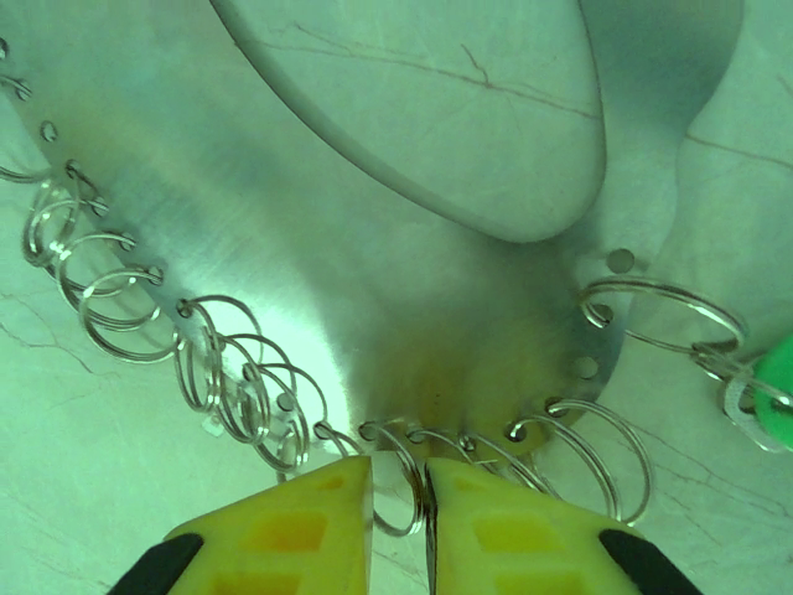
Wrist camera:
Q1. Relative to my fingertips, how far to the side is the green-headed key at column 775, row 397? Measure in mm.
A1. It comes to 60 mm right.

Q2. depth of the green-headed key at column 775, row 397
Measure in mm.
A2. It's 77 mm away.

